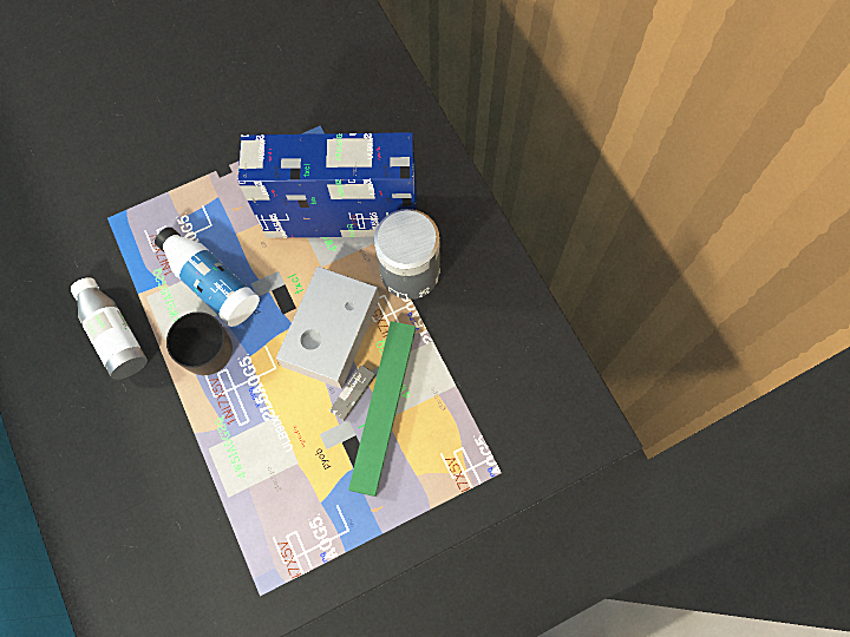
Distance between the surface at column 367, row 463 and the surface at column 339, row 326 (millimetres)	163
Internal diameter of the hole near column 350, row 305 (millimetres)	12
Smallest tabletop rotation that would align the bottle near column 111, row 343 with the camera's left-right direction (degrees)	56
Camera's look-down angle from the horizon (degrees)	72
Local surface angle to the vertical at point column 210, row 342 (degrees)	90
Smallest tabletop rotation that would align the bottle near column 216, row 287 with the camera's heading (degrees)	44
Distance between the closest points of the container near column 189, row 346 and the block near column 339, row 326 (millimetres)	63
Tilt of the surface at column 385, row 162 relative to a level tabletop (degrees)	0
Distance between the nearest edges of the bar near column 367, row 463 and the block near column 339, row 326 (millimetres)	26
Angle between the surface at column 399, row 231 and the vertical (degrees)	90
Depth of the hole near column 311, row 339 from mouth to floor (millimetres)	14
